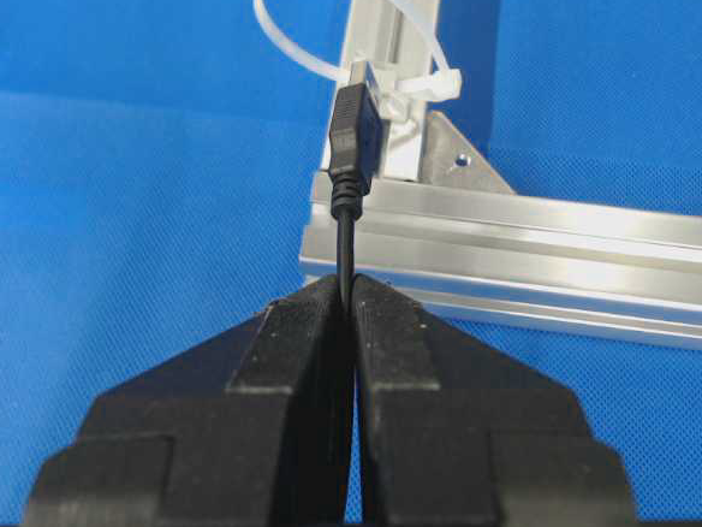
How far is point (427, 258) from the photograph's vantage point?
0.212 metres

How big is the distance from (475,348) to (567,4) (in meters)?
0.228

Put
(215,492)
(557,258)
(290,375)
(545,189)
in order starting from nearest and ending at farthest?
1. (215,492)
2. (290,375)
3. (557,258)
4. (545,189)

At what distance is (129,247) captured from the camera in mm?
246

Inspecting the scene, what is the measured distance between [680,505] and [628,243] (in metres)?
0.071

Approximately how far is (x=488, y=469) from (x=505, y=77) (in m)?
0.226

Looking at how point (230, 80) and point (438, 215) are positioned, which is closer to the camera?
point (438, 215)

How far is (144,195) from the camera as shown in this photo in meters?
0.255

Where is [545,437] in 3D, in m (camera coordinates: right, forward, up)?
(0.018, 0.074, -0.016)

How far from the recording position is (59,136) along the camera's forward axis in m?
0.266

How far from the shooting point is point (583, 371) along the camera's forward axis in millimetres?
224

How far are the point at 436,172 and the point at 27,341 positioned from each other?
13.1 cm

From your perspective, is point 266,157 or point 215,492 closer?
point 215,492

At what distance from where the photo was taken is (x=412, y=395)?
0.082 meters

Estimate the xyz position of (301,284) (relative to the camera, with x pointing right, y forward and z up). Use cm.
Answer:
(-1.5, 23.8, -0.6)

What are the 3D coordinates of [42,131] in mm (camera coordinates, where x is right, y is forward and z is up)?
(-105, 267, 45)

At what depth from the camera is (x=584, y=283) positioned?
21.0 cm

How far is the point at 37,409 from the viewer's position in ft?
0.728

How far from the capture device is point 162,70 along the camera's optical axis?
280mm

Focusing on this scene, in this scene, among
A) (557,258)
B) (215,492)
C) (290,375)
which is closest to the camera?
(215,492)

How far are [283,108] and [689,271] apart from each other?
141 mm

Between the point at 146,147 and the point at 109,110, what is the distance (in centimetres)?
2.2

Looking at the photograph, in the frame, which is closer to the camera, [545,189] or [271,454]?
[271,454]
